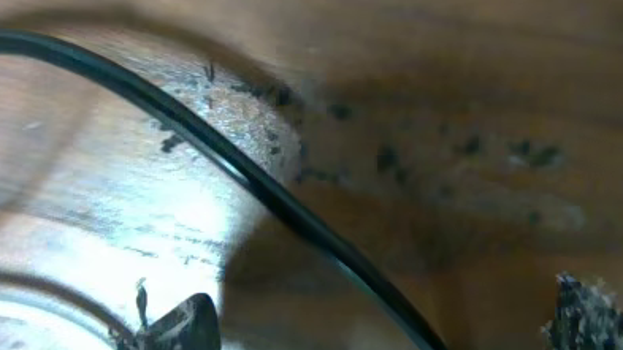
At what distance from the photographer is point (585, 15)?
0.088 metres

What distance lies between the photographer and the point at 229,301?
0.109 m

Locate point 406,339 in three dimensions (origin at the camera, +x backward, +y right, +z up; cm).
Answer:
(-10.5, 2.0, -3.4)

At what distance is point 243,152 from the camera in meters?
0.102

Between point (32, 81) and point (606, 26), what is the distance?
0.109m

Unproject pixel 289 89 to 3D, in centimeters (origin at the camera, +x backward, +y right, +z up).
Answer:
(-9.8, -0.4, 1.6)

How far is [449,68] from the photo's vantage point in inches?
3.66

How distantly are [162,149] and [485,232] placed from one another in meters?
0.065

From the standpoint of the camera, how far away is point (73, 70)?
103 mm

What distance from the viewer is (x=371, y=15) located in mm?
93

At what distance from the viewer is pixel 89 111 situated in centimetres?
10.4

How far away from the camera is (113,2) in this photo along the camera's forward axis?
0.326 feet

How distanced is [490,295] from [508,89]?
0.041 metres

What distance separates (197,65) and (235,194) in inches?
1.01

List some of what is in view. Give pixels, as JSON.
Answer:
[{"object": "dark cord", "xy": [311, 222]}]
